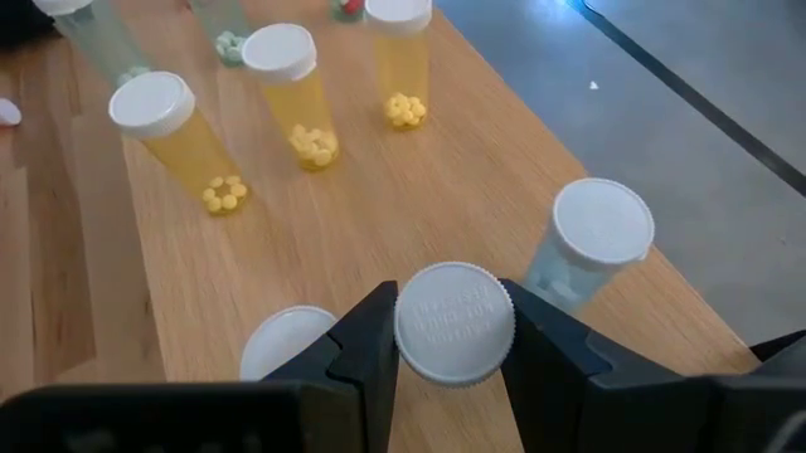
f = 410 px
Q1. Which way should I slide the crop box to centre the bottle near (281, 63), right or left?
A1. Left

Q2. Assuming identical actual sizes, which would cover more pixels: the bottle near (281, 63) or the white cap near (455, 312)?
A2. The white cap

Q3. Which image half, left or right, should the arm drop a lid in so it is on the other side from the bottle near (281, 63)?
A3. Right

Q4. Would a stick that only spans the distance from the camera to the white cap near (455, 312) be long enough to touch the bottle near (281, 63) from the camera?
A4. No

